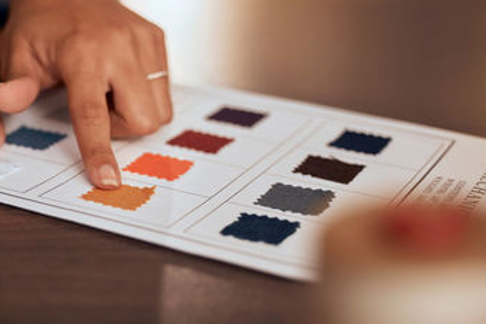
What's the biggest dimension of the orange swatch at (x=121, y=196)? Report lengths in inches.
1.4 in, roughly.
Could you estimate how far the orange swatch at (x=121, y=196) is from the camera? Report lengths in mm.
The depth is 597 mm.
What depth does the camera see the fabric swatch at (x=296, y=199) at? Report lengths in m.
Approximately 0.591 m.
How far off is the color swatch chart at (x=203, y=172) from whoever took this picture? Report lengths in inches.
It's 24.7 in away.
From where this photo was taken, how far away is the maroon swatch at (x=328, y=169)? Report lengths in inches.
24.8 in from the camera.
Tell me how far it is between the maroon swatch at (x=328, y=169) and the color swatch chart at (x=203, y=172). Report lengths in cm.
Roughly 6.5 cm in a straight line.
